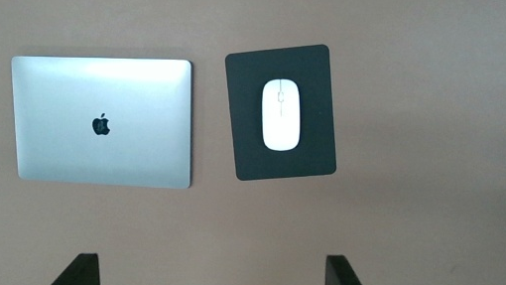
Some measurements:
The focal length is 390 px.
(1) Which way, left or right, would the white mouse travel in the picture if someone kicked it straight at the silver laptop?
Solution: Left.
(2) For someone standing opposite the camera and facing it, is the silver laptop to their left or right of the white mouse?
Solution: Right.
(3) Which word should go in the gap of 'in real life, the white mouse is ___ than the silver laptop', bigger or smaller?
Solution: Smaller.
